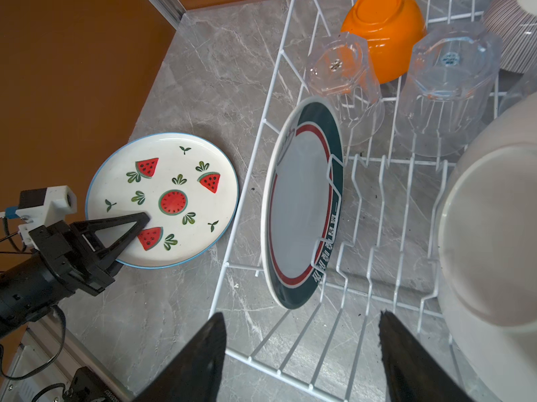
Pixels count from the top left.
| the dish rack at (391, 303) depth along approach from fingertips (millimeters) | 112 |
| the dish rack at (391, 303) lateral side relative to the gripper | right |
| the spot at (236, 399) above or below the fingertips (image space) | below |
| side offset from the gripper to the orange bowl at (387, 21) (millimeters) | 100 to the right |
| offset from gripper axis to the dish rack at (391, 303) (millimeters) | 102 to the right and 129 down |
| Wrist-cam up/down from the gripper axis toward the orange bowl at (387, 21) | up |
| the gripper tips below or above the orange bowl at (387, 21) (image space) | below |
